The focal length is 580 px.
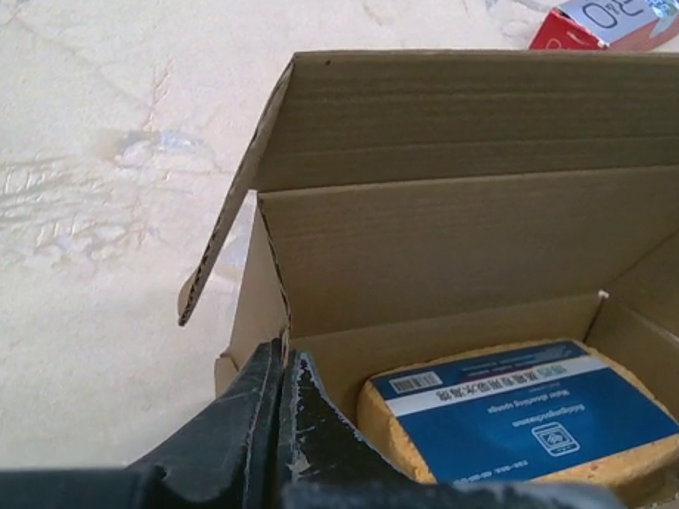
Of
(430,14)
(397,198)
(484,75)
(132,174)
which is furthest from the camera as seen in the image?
(430,14)

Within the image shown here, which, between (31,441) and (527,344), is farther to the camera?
(527,344)

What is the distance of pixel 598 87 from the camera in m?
0.141

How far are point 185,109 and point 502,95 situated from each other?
0.222m

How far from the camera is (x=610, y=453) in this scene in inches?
7.76

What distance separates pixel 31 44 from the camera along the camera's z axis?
1.004 feet

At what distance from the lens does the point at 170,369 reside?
23.4 centimetres

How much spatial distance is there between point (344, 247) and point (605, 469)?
117 millimetres

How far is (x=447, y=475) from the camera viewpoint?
0.601 ft

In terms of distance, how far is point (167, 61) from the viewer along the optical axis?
32.9 centimetres

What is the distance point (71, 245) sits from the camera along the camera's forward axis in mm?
251

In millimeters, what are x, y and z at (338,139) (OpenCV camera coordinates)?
(0, -26, 129)

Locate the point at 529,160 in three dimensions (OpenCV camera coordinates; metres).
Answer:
(0.051, -0.026, 0.159)

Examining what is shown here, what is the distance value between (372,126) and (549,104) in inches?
1.79

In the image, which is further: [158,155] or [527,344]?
[158,155]

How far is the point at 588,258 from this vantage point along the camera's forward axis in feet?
0.720

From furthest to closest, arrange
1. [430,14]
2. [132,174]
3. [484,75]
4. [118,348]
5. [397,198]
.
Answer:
[430,14], [132,174], [118,348], [397,198], [484,75]

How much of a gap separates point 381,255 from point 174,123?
0.178 m

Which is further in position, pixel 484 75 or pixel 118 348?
pixel 118 348

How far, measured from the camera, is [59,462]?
20.4 centimetres

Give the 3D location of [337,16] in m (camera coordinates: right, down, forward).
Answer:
(-0.002, -0.163, 0.398)

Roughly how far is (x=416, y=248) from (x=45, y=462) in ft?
0.505

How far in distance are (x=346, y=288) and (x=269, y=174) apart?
64 millimetres
